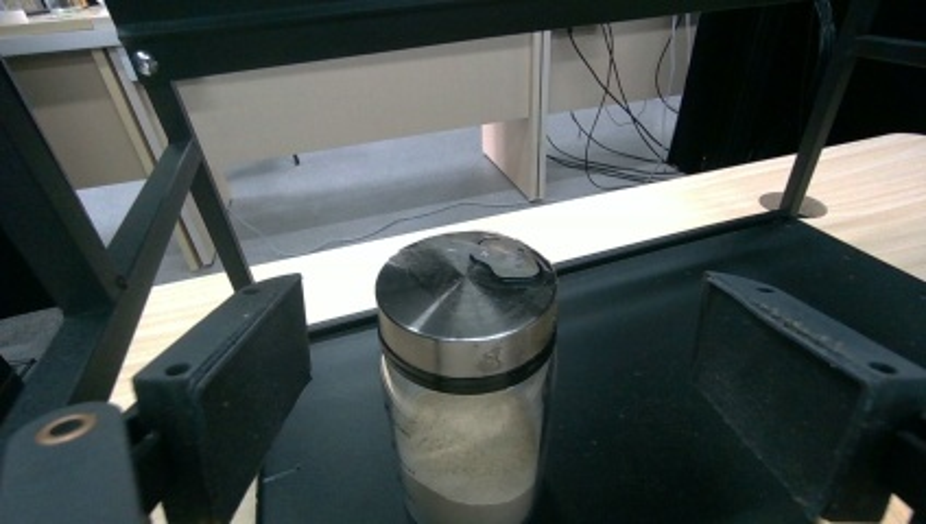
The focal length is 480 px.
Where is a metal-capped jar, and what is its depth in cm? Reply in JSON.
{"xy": [468, 282], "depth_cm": 13.9}
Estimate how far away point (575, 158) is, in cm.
208.7
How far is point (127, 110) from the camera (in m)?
1.237
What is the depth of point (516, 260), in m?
0.146
